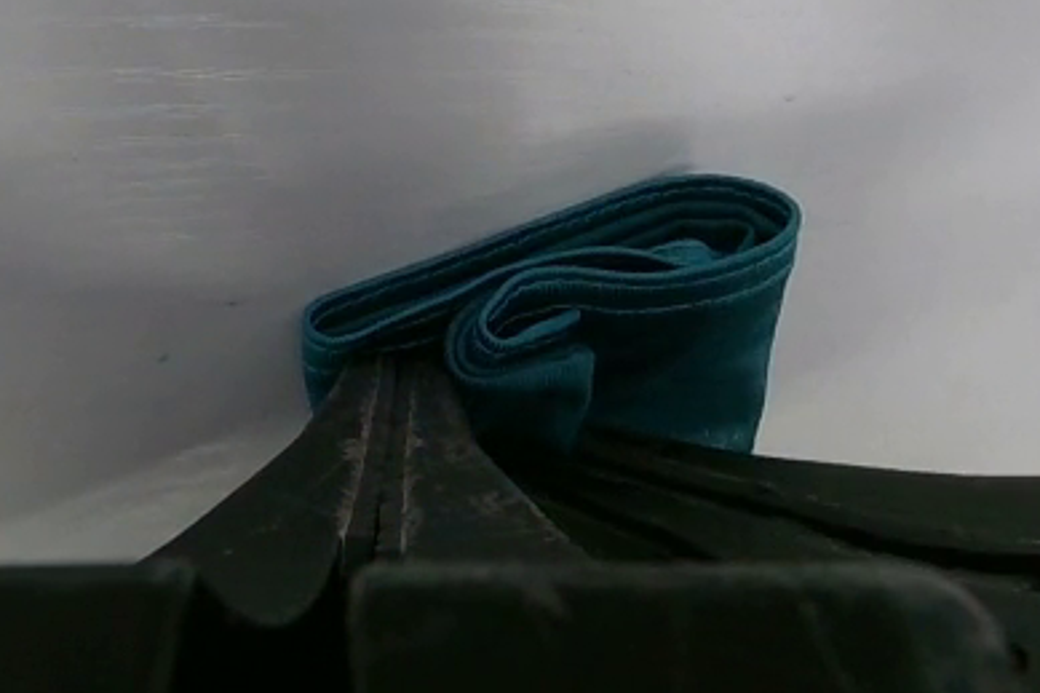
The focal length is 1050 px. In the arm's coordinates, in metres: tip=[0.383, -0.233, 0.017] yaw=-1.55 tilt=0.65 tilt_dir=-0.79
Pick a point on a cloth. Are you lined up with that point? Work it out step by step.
Cloth: at (621, 311)
Spot straight below the gripper: (382, 357)
Error right in the image ≈ 0.027 m
Error up in the image ≈ 0.009 m
Image right, in the arm's axes = (cos(yaw), sin(yaw)) = (cos(-1.55), sin(-1.55)) = (0.021, -1.000)
Image up, in the arm's axes = (-sin(yaw), cos(yaw)) = (1.000, 0.021)
Move = error right × image right + error up × image up = 0.027 × (0.021, -1.000) + 0.009 × (1.000, 0.021) = (0.010, -0.027) m
New position = tip + move = (0.383, -0.233) + (0.010, -0.027) = (0.393, -0.260) m
Length of the move = √(0.010² + (-0.027)²) = 0.029 m
Lined up (within 0.02 m)? 0.029 ≥ 0.02, so no
